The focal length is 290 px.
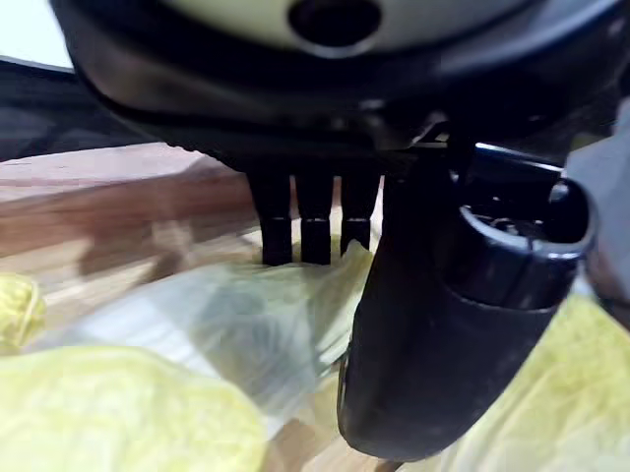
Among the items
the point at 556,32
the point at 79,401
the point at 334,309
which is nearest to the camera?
the point at 556,32

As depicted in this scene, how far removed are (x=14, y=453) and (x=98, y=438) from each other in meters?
0.016

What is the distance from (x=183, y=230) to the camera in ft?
0.539

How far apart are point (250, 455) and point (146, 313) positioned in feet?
0.189

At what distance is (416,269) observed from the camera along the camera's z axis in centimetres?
4.6

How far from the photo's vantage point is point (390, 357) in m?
0.052

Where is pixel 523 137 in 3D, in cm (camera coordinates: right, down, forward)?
(3.2, -1.9, 4.7)

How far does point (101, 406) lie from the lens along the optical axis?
0.222 feet

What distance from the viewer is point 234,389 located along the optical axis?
9.1cm

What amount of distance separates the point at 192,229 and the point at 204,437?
11.7cm

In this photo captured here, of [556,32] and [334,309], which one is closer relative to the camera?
[556,32]

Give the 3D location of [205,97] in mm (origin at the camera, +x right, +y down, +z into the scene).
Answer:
(-20, -25, 47)

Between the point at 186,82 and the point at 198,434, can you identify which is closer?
the point at 186,82

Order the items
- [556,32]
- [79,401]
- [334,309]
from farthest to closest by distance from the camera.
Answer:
[334,309], [79,401], [556,32]

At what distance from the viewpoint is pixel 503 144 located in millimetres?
47

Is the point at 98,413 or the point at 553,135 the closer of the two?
the point at 553,135

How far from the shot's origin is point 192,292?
0.359 feet

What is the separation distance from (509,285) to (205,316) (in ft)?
0.313

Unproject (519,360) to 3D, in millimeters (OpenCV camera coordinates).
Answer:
(30, 16, 45)

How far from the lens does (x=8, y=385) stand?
0.070 metres

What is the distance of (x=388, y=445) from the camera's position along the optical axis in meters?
0.062

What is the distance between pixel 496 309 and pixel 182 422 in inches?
3.14
